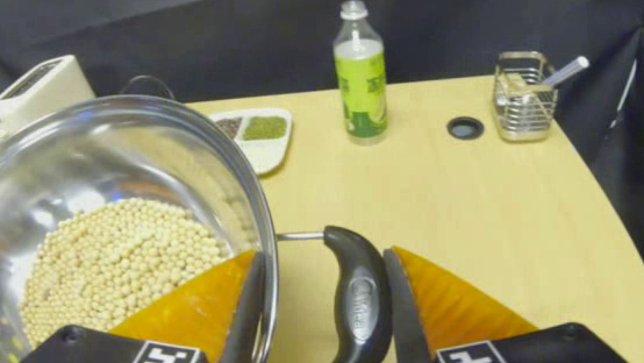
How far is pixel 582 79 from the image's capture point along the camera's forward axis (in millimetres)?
702

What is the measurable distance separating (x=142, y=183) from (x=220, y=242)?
88mm

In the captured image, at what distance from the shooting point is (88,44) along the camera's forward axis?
27.46 inches

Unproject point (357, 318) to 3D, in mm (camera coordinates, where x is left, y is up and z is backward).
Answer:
(-12, -56, -125)

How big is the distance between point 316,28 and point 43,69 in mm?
592

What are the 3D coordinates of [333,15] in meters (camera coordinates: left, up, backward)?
(-0.022, 0.360, -0.656)

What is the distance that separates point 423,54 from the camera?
70.0 centimetres

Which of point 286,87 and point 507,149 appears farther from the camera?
point 286,87

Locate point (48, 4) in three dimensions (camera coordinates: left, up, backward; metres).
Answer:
(0.652, 0.427, -0.606)

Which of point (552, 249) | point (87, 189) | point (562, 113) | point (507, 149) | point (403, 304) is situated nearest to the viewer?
point (403, 304)

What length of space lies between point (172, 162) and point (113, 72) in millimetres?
700

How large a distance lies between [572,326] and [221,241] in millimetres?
200

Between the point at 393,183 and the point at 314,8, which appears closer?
the point at 393,183

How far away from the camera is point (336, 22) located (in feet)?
2.185

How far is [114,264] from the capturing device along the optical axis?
227 mm

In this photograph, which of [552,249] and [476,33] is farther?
[476,33]

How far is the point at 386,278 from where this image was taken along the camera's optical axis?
0.446 ft

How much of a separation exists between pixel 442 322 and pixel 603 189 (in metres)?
1.103

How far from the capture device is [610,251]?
1.010 feet

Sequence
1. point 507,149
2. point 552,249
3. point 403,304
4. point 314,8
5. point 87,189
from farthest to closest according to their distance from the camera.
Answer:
point 314,8 → point 507,149 → point 552,249 → point 87,189 → point 403,304

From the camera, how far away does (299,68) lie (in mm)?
746

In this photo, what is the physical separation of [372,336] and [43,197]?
0.282 metres

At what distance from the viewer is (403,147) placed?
1.663 ft
